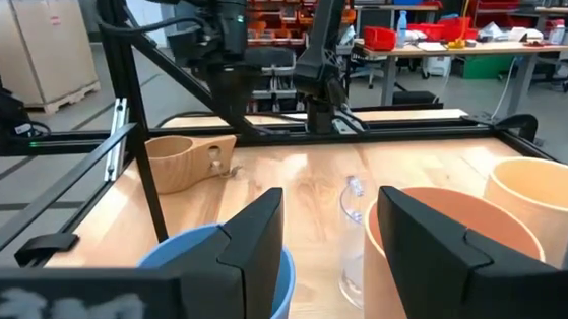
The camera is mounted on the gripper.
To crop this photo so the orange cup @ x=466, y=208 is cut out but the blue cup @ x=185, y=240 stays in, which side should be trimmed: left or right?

Right.

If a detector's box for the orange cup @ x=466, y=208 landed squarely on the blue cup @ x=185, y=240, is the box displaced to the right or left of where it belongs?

Left.

